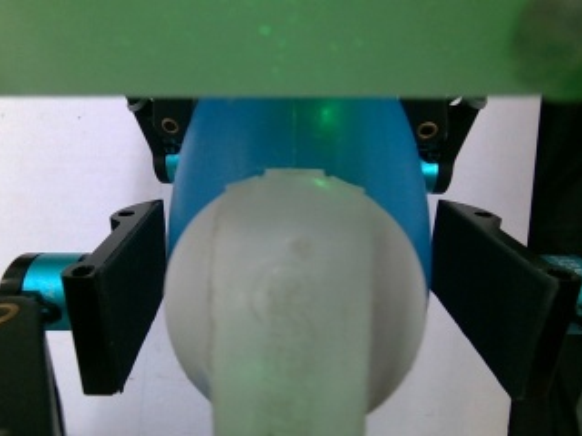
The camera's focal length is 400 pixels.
The surface at (66,229) to the surface at (113,135), how far, in m?
approx. 0.092 m

Which of the surface at (113,135) and the surface at (126,297) is at the front, depth-wise?
the surface at (126,297)

From the camera, how far is the surface at (66,229), in m?
approx. 0.329 m

how far behind the surface at (117,255), depth-wise, is the surface at (35,202), in m?
approx. 0.235 m

Tell me the distance between the camera and the surface at (168,202). In m, please.
approx. 0.329 m

